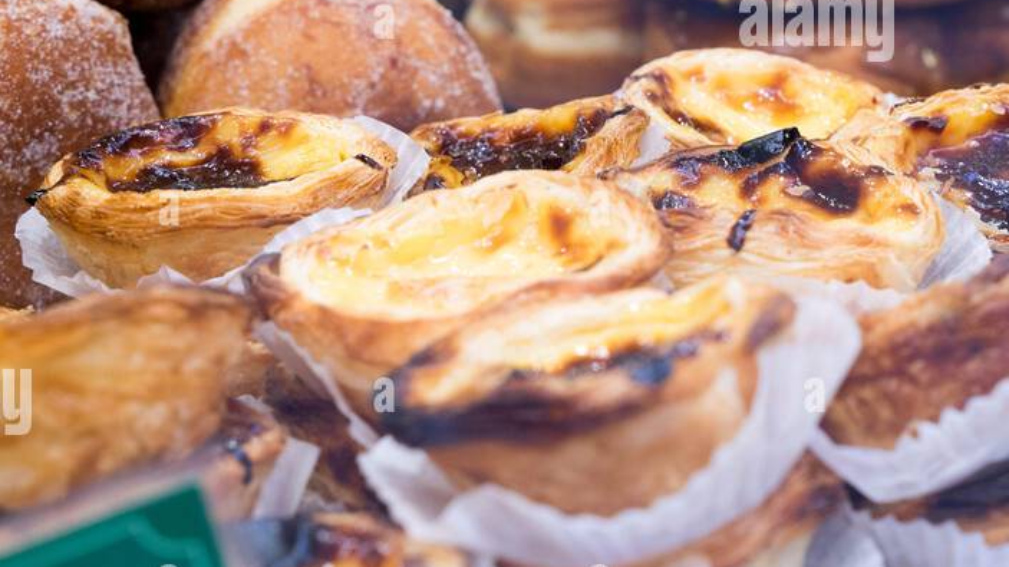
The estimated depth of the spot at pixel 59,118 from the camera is fifty-five centimetres.
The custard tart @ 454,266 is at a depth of forty-seven centimetres.
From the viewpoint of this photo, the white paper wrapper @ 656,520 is forty-three centimetres away.
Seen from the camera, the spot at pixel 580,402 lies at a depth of forty-three centimetres.
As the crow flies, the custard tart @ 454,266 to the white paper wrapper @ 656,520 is seven centimetres.
